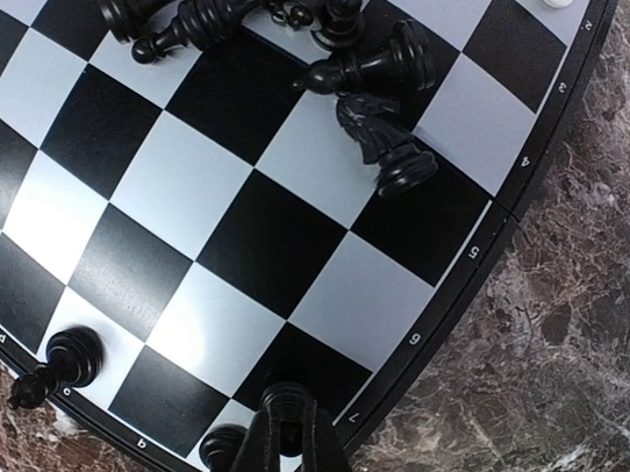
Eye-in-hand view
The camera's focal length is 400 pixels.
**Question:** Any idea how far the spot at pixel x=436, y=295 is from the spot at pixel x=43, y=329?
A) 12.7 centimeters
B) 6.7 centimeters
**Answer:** A

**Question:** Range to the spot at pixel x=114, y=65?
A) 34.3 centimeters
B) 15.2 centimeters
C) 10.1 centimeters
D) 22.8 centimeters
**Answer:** C

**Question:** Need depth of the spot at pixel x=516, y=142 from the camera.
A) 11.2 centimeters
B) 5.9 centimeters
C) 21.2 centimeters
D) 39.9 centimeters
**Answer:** A

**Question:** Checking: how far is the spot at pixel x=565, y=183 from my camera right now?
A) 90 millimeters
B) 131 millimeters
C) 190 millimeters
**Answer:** B

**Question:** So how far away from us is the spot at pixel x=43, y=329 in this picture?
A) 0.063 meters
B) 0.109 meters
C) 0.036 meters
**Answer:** B

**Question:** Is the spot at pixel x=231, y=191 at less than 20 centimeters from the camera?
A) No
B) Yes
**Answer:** B

